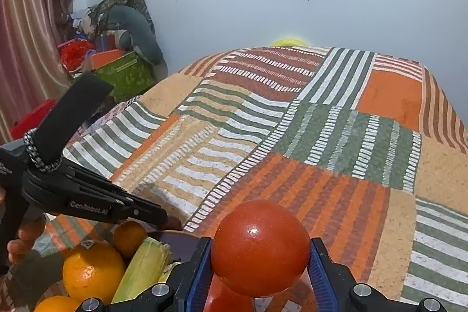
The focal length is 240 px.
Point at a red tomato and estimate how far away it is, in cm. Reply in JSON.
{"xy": [260, 246], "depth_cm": 9.8}
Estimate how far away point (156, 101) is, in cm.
44.0
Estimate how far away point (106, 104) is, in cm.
99.4
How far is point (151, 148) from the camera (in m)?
0.366
